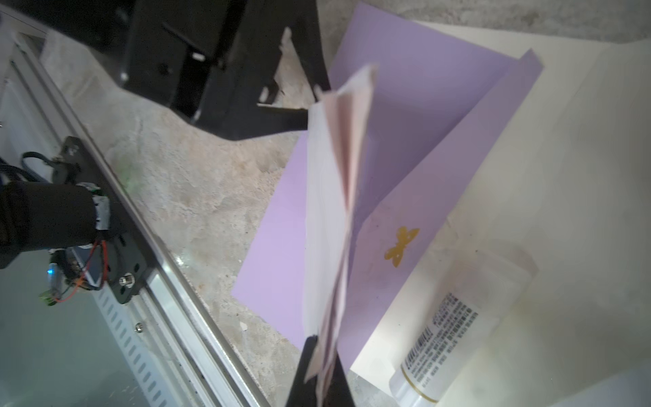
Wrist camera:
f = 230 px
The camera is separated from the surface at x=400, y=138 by 6 inches.
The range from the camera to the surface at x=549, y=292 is 5 inches.
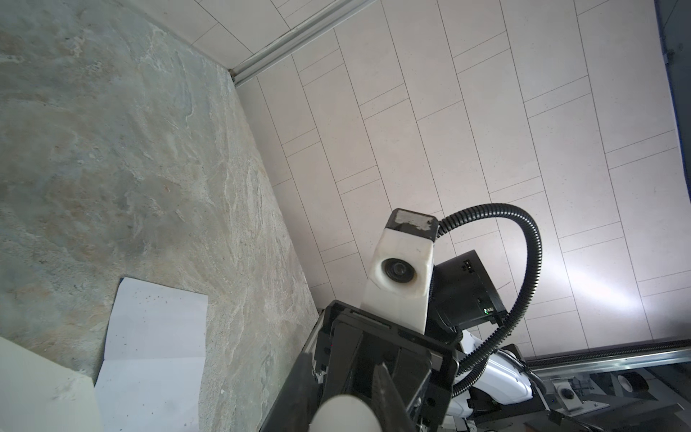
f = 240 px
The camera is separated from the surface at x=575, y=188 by 23 inches.
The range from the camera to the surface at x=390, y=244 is 6 inches.
